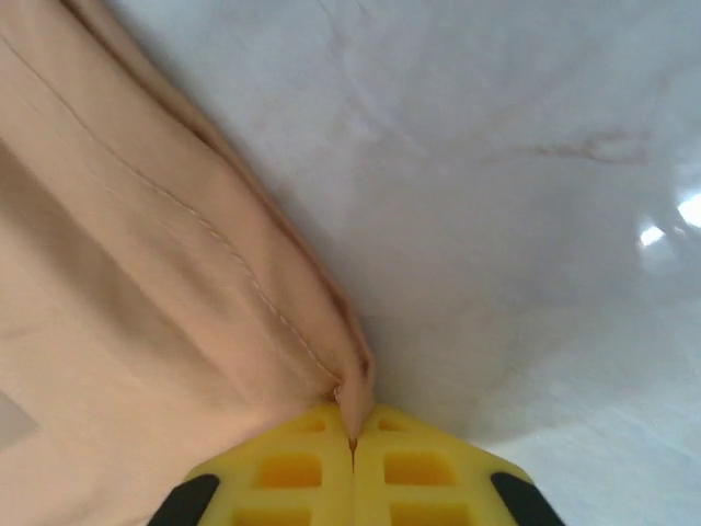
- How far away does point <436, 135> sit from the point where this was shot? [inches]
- around 2.4 in
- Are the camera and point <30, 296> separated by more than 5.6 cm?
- yep
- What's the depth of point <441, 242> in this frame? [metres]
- around 0.070 m
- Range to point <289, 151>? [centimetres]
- around 6.8 cm
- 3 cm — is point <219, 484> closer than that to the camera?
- nope
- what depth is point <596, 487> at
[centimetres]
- around 8.6 cm
